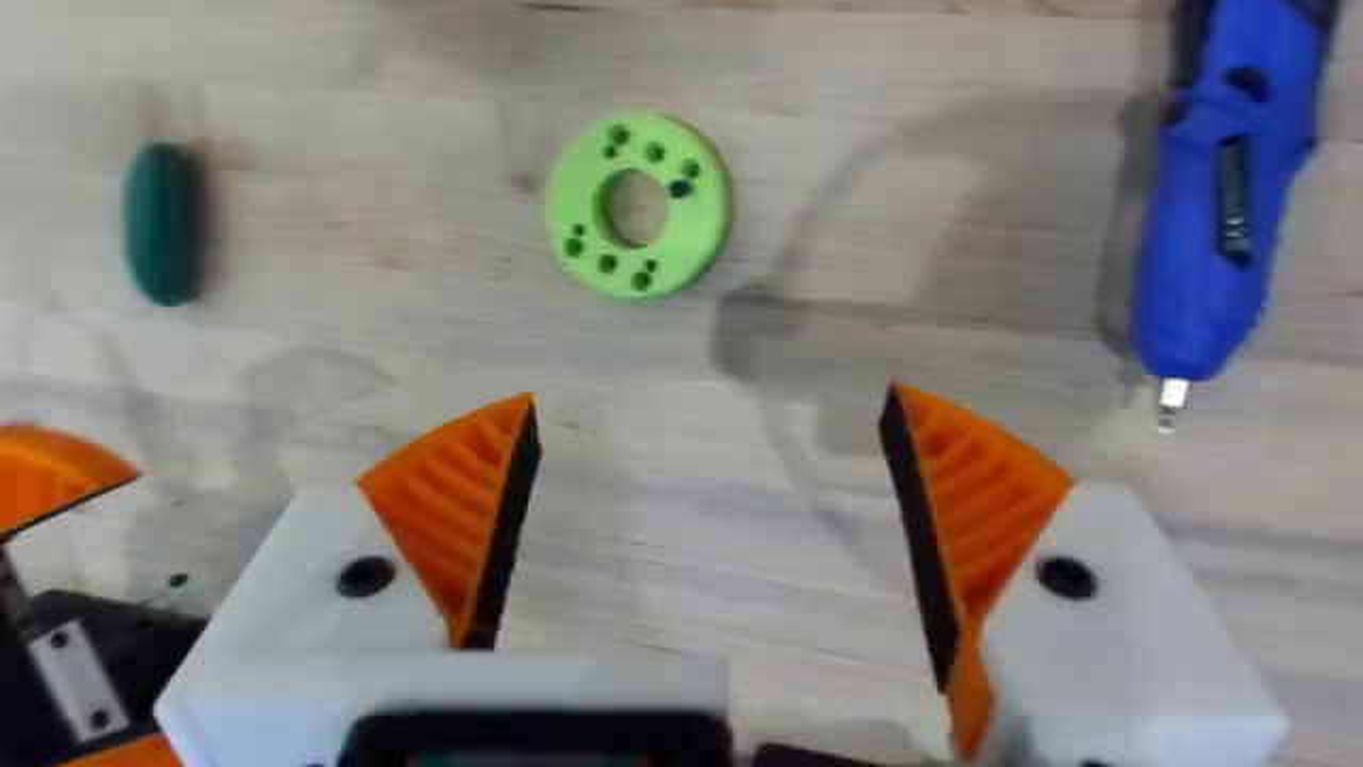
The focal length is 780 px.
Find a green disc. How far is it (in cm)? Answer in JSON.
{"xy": [650, 145], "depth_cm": 36.5}
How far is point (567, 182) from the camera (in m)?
0.376
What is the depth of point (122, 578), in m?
0.517
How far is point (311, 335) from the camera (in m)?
0.449
